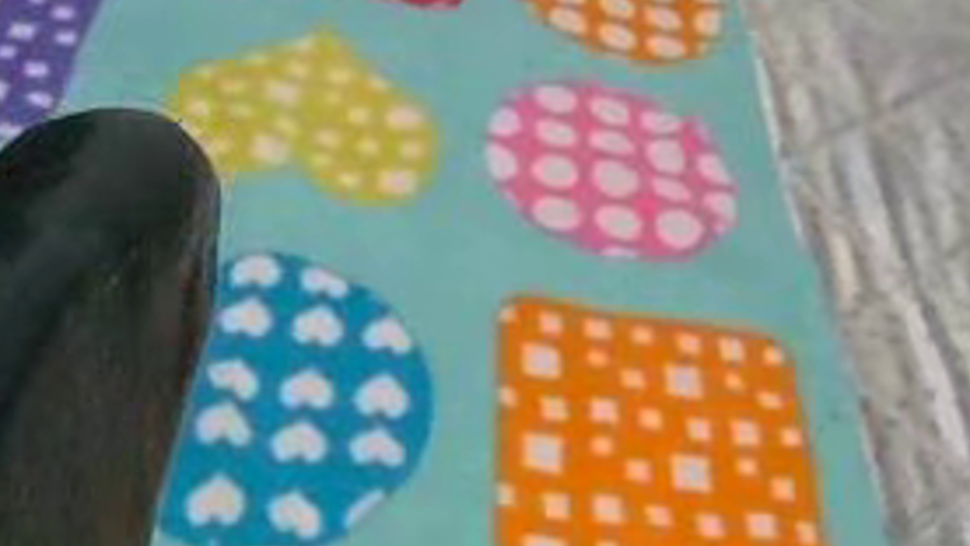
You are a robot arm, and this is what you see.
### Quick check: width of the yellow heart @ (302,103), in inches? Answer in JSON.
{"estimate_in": 4.8}

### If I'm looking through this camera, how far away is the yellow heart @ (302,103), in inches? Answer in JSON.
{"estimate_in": 26.0}

